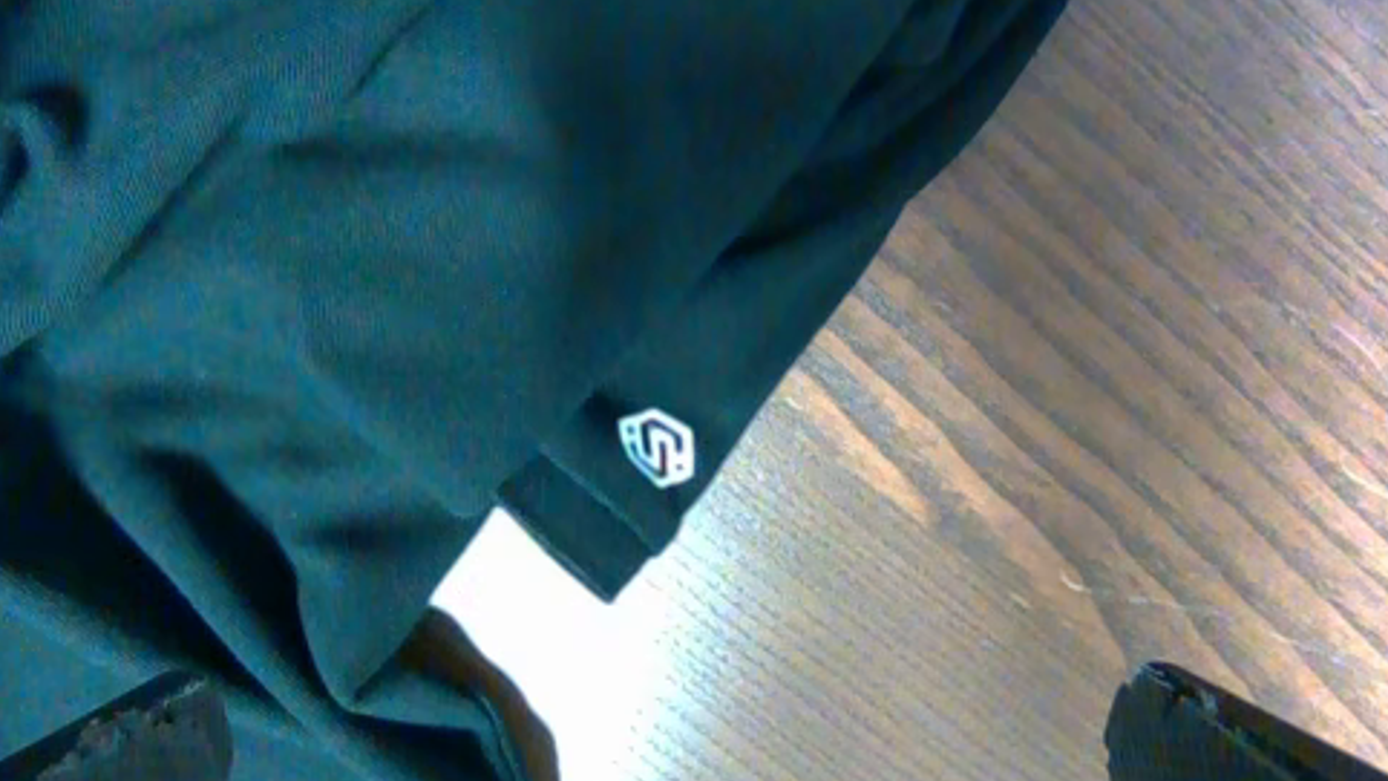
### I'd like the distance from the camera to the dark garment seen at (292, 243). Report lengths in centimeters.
18.0 cm.

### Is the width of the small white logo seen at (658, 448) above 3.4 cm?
No.

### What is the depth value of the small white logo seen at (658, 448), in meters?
0.205 m.

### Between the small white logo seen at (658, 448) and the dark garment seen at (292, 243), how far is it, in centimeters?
8.5 cm.

